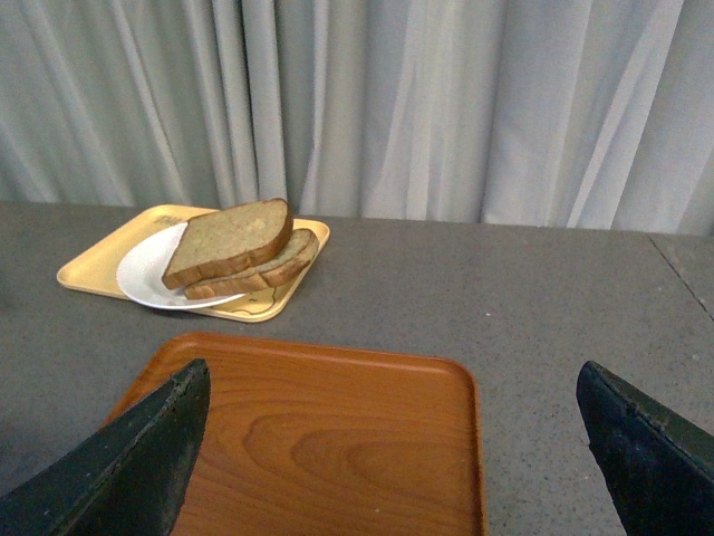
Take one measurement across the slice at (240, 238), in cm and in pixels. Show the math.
True size ≈ 14.2 cm
Edges: (172, 256), (292, 225)
Apparent size = √((292 − 172)² + (256 − 225)²) = 124 px
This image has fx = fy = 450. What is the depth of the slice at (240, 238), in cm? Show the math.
Distance from the camera = focal length × true size ÷ apparent size = 450 × 14.2 ÷ 124 = 51.5 cm
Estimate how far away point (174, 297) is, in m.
0.515
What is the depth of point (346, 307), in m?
0.512
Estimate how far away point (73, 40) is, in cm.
61.8
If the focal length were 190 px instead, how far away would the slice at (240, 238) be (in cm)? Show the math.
Distance from the camera = focal length × true size ÷ apparent size = 190 × 14.2 ÷ 124 = 21.8 cm
